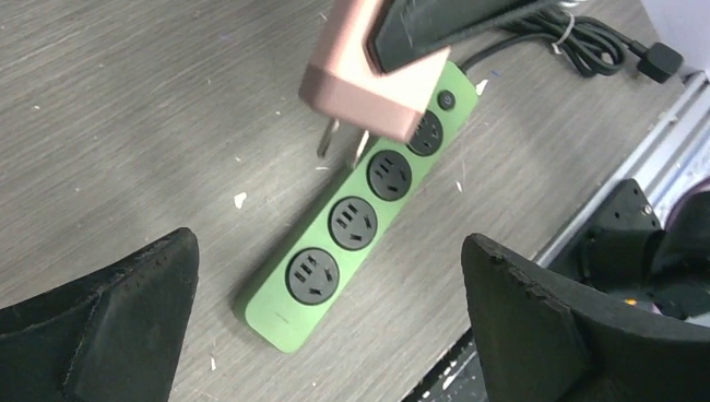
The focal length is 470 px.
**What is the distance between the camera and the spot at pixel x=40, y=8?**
26.8 centimeters

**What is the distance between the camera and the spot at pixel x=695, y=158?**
55.4 centimeters

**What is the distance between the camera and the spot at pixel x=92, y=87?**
27.8 centimeters

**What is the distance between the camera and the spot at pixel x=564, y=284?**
9.9 centimeters

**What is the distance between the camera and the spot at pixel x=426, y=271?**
37.6 centimeters

